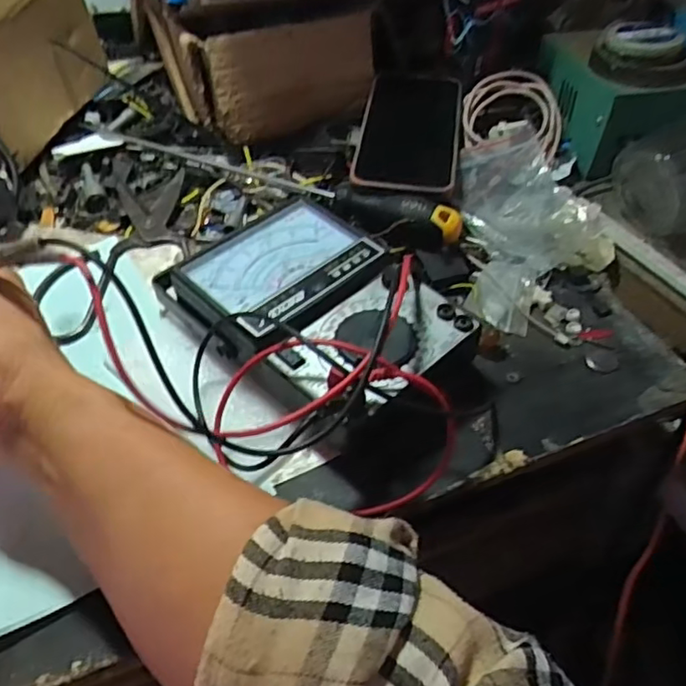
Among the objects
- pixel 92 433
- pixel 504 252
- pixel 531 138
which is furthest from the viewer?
pixel 531 138

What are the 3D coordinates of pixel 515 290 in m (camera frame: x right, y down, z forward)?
(0.118, -0.036, 0.434)

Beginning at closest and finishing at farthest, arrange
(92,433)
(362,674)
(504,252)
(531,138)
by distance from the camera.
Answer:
(362,674)
(92,433)
(504,252)
(531,138)

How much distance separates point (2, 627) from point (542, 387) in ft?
1.016

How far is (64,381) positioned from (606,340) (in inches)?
12.72

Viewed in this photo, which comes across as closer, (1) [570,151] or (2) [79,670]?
(2) [79,670]

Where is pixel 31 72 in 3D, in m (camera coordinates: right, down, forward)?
(-0.251, -0.218, 0.512)

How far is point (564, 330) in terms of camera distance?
0.417 meters

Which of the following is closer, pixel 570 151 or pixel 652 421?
pixel 652 421

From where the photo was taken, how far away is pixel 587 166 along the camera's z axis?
0.508 m

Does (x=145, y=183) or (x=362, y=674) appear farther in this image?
(x=145, y=183)

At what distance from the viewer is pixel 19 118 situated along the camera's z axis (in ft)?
1.679

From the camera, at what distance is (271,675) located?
9.10 inches

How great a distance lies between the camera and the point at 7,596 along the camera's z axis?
11.88 inches

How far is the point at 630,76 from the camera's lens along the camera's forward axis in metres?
0.469

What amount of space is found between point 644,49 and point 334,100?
0.793ft

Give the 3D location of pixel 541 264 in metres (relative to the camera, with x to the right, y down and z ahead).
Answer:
(0.139, -0.055, 0.445)

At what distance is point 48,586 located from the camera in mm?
306

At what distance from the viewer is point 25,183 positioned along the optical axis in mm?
538

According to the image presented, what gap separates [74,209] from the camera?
511mm

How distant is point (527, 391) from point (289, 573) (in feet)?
0.654

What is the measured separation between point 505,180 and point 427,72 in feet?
0.420

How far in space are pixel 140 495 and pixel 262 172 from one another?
33.2 centimetres
